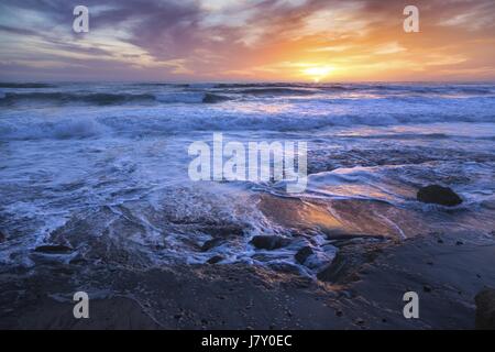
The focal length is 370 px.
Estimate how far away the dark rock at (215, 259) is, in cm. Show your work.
Edge pixels: (208, 263), (221, 256)
True span ≈ 17.5 cm
Span in pixels = sqrt((221 - 208)^2 + (263 - 256)^2) = 15 px
Distance = focal length * true span / span in pixels = 370 * 17.5 / 15 = 431.7 cm
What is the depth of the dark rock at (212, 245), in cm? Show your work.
Edge pixels: (201, 250), (224, 239)
True span ≈ 33.2 cm
Span in pixels = sqrt((224 - 201)^2 + (250 - 239)^2) = 25 px
Distance = focal length * true span / span in pixels = 370 * 33.2 / 25 = 491.4 cm
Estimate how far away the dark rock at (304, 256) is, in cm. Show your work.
Edge pixels: (310, 246), (296, 262)
True span ≈ 25.2 cm
Span in pixels = sqrt((310 - 296)^2 + (262 - 246)^2) = 21 px
Distance = focal length * true span / span in pixels = 370 * 25.2 / 21 = 444.0 cm
